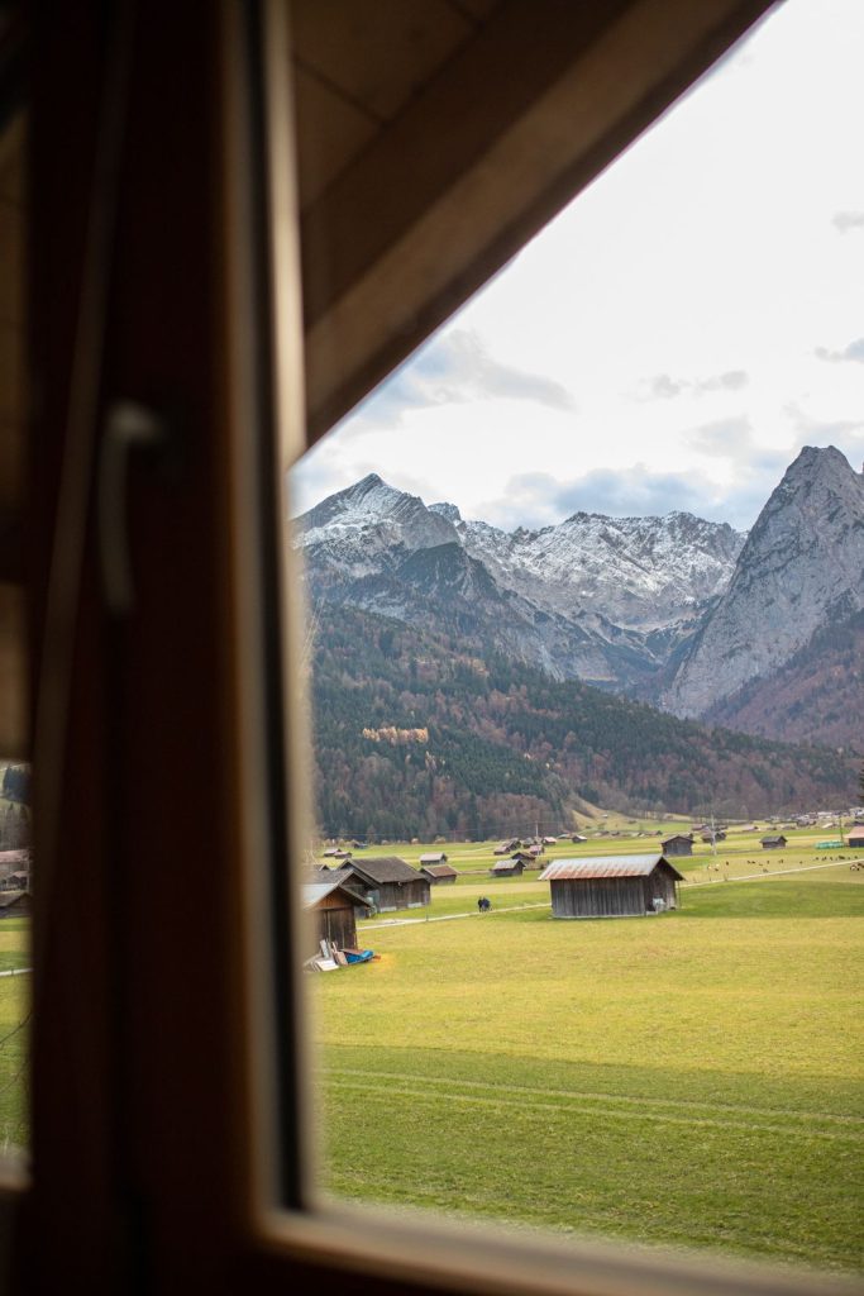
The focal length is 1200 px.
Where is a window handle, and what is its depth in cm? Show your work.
Location: (114, 496)
Edge pixels: (111, 613), (129, 400)
Size in the image = √((129 − 111)² + (613 − 400)²) = 214 px
Physical size ≈ 12.5 cm
Depth = focal length × physical size / size in the image = 1200 × 12.5 / 214 = 70.1 cm
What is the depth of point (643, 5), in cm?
88.5
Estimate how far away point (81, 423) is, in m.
0.726
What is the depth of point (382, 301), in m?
1.022
